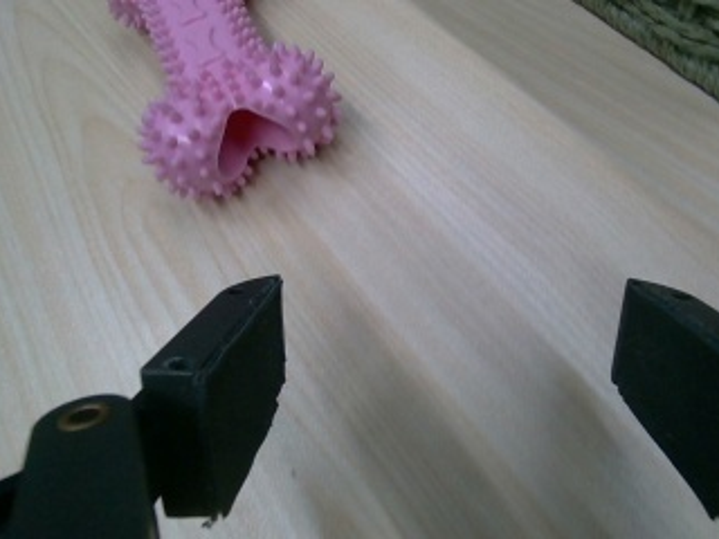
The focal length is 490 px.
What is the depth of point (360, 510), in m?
0.113
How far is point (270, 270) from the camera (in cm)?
14.2
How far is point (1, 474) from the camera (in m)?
0.124
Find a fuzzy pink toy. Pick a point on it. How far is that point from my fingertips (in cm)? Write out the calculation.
Where the fingertips would meet: pixel (440, 297), depth ≈ 11.2 cm
Fuzzy pink toy: pixel (246, 106), depth ≈ 13.4 cm
Forward = object depth − fingertip depth = 13.4 − 11.2 = 2.2 cm
Right of the fingertips ≈ -5.2 cm
Down from the fingertips ≈ -5.1 cm
Straight-line distance = √(forward² + right² + down²) = √(2.2² + (-5.2)² + (-5.1)²) = 7.6 cm
